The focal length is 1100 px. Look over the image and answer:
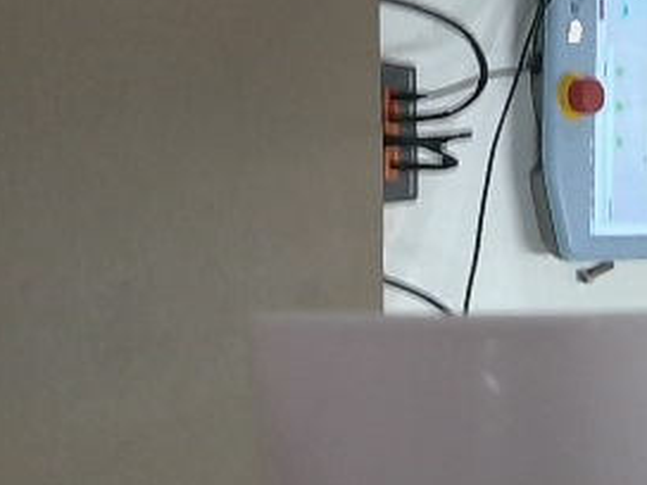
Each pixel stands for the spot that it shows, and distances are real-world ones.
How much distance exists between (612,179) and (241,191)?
1.334ft

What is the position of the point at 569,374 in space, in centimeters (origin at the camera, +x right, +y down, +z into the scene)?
(2.5, 1.3, 11.1)

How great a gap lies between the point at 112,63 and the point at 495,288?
40.2 centimetres

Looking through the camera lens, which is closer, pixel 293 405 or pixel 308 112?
pixel 293 405

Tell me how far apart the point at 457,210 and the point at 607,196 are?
0.143 meters

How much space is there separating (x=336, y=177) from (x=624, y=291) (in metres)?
0.425

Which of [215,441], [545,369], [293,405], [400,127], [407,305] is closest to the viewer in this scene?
[545,369]

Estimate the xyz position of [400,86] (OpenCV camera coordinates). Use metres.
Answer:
(0.048, -0.098, 0.685)

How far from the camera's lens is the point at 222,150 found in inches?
20.48

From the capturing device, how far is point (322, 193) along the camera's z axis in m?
0.559

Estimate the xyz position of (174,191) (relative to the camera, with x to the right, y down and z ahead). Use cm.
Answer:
(-6.6, -2.4, 50.6)

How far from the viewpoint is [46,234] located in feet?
1.540

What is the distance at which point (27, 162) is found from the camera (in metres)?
0.462

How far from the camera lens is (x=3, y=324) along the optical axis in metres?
0.461

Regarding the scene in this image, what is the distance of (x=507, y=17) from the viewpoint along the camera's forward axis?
78.8 centimetres

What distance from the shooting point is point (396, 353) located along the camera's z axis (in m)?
0.122

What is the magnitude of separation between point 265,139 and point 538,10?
0.336 meters

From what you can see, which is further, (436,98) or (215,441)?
(436,98)

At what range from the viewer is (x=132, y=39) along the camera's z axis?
48.7cm

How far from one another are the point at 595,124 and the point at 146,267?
44.3cm

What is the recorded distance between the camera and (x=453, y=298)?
763 millimetres

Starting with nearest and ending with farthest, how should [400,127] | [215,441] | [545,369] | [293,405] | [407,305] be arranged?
[545,369] < [293,405] < [215,441] < [400,127] < [407,305]
